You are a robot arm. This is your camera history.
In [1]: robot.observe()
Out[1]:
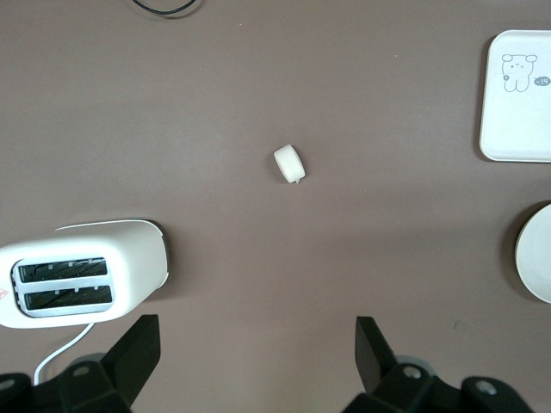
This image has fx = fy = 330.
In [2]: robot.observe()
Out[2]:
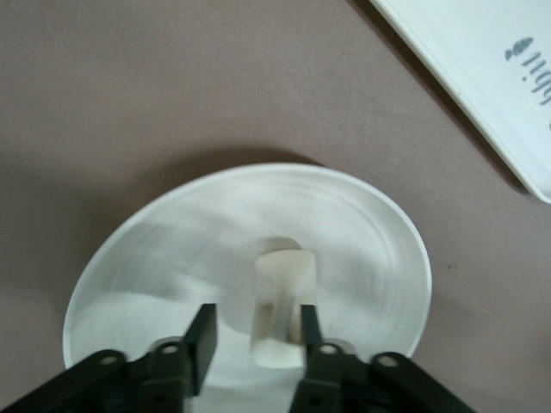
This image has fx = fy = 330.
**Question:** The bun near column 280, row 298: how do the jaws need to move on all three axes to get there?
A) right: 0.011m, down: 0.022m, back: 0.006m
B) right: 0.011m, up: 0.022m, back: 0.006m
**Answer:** B

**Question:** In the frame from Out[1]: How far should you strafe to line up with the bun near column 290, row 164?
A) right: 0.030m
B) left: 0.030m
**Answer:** A

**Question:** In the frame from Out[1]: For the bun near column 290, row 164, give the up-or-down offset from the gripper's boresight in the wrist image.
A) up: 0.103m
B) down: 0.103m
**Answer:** A

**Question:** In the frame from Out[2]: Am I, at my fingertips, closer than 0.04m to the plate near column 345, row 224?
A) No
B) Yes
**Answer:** A

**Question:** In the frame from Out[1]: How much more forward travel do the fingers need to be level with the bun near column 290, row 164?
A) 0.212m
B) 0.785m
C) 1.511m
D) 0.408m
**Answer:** D

